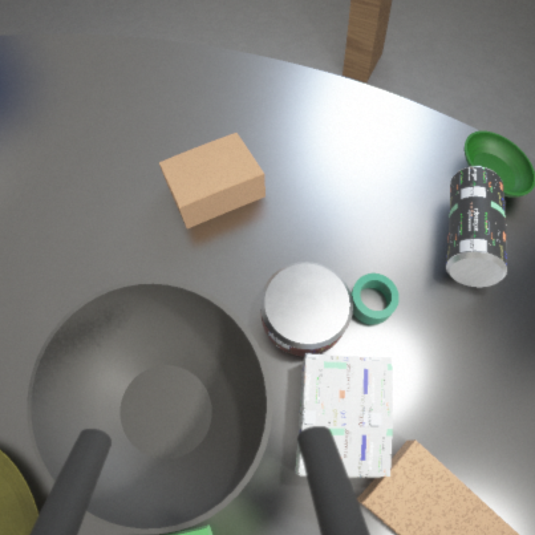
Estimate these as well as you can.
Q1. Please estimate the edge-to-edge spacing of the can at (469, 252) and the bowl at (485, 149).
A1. About 0.4 inches.

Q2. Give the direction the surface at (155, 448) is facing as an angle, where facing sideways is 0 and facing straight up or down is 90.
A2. About 90°.

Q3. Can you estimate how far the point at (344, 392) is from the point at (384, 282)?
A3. About 4.8 inches.

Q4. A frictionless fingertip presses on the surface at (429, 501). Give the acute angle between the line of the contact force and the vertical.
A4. About 0°.

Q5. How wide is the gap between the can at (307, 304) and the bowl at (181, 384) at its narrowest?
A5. About 1.2 inches.

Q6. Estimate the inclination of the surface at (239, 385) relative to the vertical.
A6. About 43°.

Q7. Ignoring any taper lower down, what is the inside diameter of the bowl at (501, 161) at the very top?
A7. About 4.1 inches.

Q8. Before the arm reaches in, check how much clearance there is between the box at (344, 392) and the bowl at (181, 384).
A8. About 1.3 inches.

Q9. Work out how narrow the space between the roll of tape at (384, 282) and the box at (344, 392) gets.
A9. About 1.6 inches.

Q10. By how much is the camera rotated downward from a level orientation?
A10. About 64°.

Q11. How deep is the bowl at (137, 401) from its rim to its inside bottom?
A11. About 3.1 inches.

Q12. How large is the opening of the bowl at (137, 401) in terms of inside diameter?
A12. About 7.6 inches.

